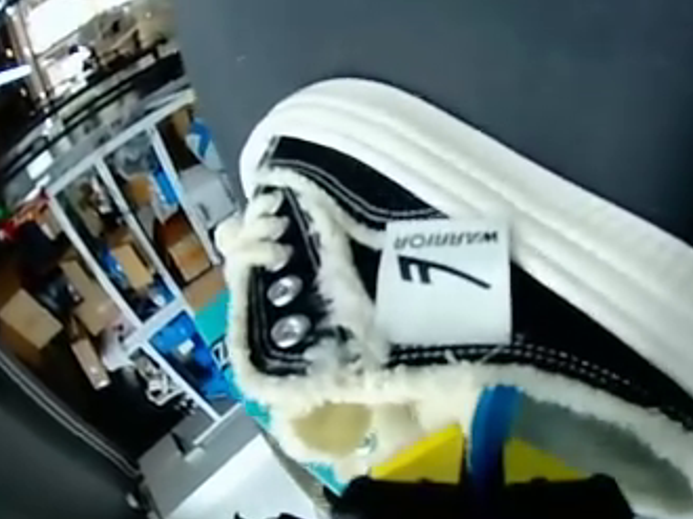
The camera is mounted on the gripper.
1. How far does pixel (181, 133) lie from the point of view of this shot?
That's 256.1 cm.
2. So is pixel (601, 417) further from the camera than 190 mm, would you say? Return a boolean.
false
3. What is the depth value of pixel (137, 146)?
The depth is 234.2 cm.
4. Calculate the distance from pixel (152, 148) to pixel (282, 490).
Roughly 302.0 cm in a straight line.
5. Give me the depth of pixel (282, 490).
It's roughly 365.0 cm from the lens.
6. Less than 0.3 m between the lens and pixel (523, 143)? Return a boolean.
true
